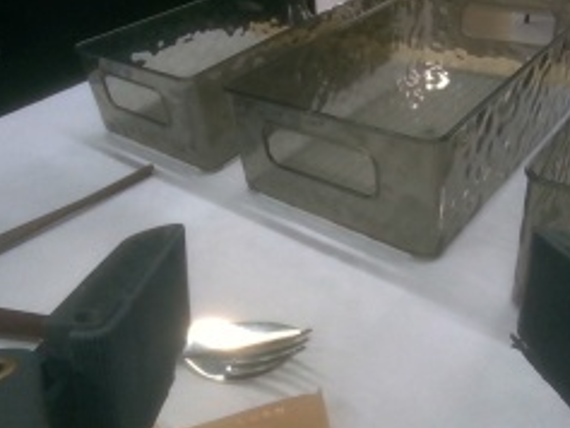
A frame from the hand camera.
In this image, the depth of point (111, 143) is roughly 0.46 m.
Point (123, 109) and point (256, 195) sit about 0.15 m from each other.
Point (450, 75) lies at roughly 0.48 m from the camera.
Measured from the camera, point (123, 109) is 0.44 m away.
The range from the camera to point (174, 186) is 0.39 m.
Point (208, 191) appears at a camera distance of 0.38 m.
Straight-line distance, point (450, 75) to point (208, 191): 0.26 m.
